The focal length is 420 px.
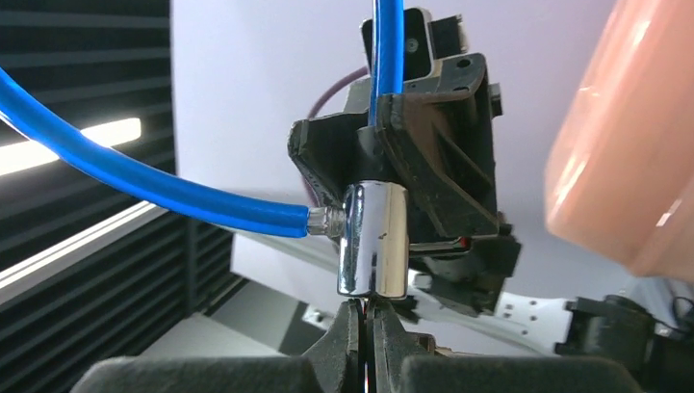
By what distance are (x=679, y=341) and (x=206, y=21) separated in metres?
0.856

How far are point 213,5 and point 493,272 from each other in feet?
2.314

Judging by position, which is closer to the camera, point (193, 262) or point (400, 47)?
point (400, 47)

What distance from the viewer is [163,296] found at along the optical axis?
324.9 centimetres

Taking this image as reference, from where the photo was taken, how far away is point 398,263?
0.139 m

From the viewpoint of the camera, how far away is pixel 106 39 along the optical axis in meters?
2.513

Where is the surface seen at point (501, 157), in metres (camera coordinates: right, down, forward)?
(0.259, -0.065, 0.684)

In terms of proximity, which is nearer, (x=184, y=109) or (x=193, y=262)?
(x=184, y=109)

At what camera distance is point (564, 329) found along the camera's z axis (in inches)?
15.95

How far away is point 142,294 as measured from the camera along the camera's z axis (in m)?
3.043

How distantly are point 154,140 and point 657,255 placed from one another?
9.714 feet

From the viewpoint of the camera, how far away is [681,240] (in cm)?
37.9

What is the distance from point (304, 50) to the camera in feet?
2.419

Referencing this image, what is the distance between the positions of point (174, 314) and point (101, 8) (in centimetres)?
216.9

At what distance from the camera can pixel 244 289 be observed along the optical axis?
3647mm

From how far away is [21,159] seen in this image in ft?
6.110

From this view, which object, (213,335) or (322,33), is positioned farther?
(213,335)

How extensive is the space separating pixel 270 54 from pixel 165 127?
7.982 ft

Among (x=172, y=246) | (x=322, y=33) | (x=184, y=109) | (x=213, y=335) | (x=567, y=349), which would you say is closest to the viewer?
(x=567, y=349)

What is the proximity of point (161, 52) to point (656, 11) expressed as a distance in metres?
3.016

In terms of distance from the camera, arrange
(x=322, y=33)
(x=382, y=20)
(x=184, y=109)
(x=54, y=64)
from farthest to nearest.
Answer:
1. (x=54, y=64)
2. (x=184, y=109)
3. (x=322, y=33)
4. (x=382, y=20)

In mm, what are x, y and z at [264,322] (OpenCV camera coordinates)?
(-687, 1054, 3511)

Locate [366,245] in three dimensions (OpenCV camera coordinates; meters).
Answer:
(0.007, 0.016, 0.139)
